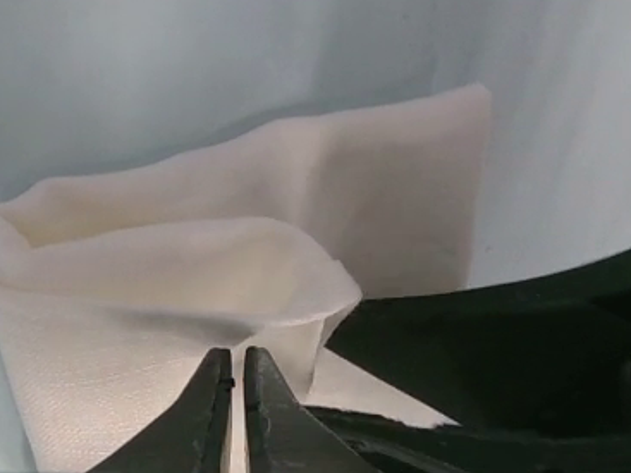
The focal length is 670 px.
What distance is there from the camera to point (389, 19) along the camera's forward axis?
7.91 inches

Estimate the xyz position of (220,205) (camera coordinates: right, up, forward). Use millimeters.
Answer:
(-26, 8, 186)

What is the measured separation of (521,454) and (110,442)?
107mm

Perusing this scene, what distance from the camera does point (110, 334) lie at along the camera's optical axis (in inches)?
6.29

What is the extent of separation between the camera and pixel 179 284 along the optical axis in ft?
0.54

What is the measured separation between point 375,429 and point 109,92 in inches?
4.17

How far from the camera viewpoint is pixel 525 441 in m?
0.16

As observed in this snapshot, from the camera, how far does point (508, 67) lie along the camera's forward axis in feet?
0.80

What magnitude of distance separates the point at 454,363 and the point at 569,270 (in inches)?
1.71

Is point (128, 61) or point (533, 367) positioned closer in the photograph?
point (128, 61)

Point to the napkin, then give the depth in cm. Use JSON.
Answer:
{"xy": [257, 233], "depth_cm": 17.3}

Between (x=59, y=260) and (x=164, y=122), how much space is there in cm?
4.3

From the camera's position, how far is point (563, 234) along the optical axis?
12.52 inches

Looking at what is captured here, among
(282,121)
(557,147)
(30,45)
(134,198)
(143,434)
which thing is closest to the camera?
(143,434)

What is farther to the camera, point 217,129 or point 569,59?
point 569,59

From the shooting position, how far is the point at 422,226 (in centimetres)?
22.7

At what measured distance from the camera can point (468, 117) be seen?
0.22m

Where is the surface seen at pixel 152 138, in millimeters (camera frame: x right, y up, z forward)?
(-41, 25, 168)
